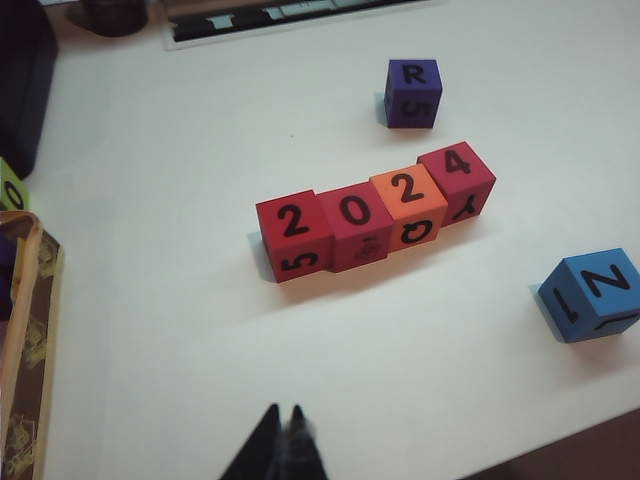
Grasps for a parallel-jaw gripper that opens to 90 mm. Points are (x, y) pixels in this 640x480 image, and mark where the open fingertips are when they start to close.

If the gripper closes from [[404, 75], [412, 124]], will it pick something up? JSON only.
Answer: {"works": true}

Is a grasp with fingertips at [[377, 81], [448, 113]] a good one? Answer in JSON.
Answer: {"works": true}

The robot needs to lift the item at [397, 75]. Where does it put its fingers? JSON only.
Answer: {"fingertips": [[377, 98], [442, 98]]}

